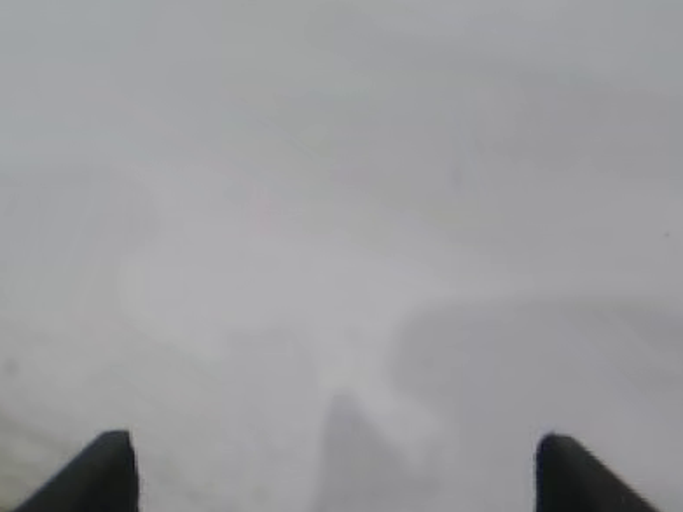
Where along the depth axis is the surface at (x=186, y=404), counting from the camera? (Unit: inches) 9.5 inches
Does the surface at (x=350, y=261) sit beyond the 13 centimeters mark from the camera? Yes
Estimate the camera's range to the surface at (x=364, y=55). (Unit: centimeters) 24.8 centimeters
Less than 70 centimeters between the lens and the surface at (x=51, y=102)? Yes
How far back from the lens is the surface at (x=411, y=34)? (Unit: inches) 9.7 inches
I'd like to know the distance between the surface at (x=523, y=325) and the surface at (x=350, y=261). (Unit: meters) 0.048 meters
